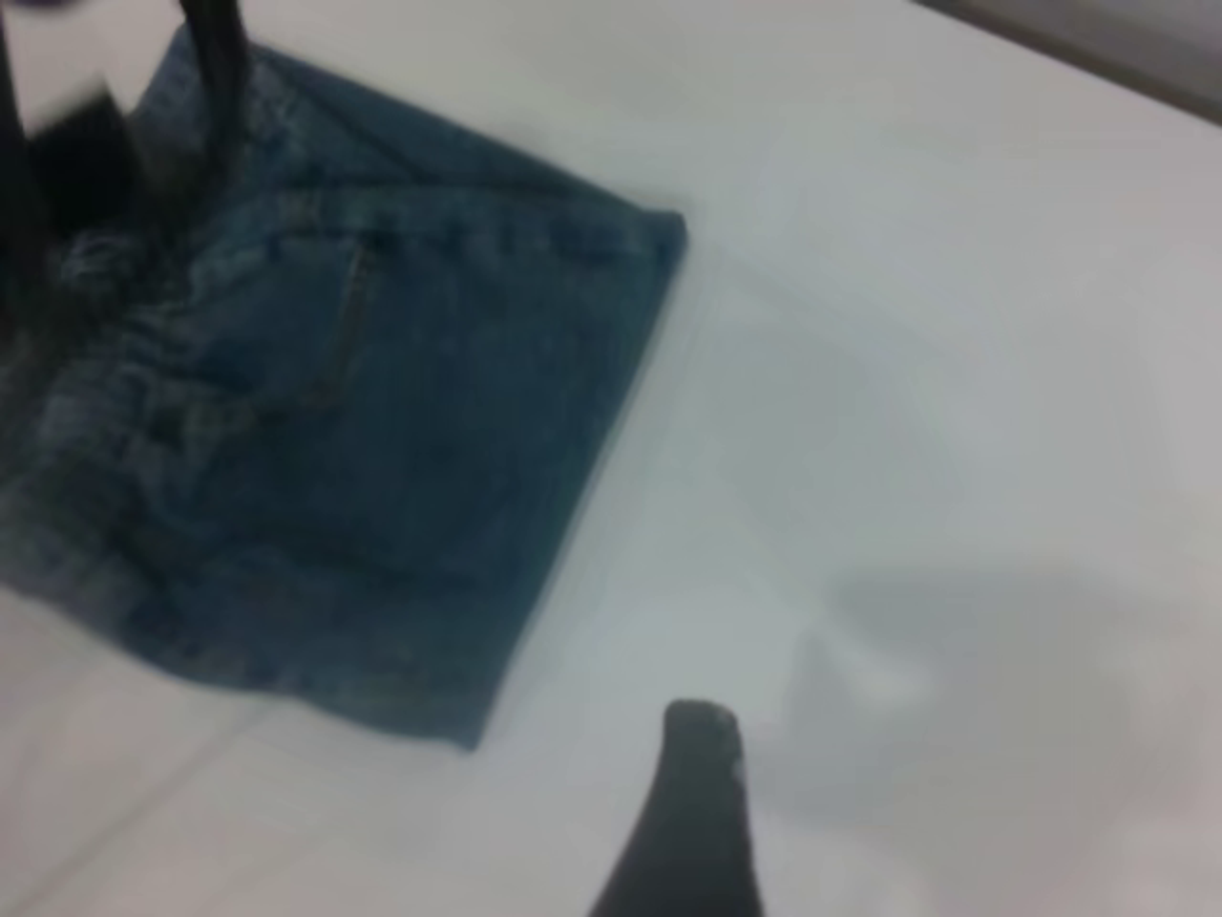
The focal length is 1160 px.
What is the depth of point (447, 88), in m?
0.515
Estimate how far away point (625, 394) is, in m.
0.478
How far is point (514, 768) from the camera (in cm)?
47.0
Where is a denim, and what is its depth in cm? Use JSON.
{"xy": [298, 482], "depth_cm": 48.4}
